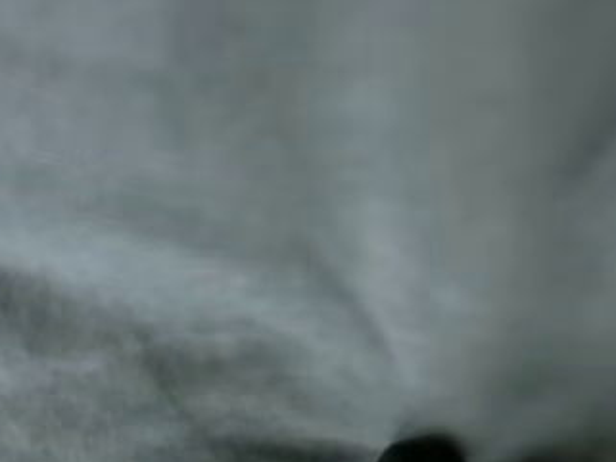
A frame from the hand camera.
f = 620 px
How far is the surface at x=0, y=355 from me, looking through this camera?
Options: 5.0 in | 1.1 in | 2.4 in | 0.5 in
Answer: 5.0 in
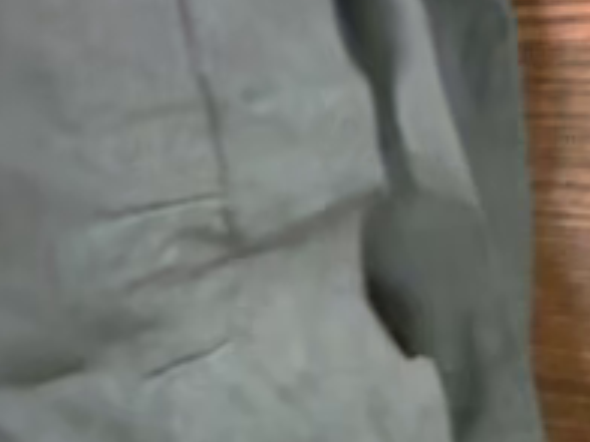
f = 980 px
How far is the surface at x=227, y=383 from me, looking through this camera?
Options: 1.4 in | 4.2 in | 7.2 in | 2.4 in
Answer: 7.2 in
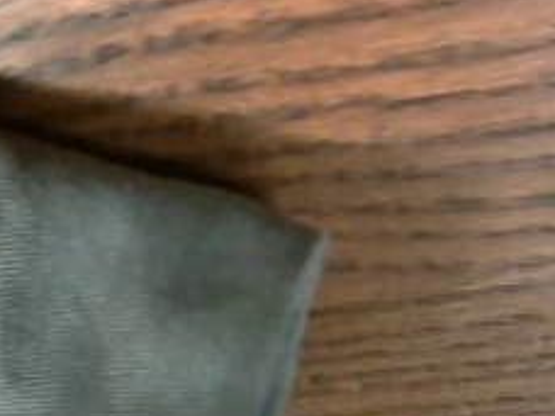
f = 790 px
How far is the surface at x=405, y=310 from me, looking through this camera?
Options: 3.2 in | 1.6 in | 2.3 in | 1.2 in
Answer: 3.2 in
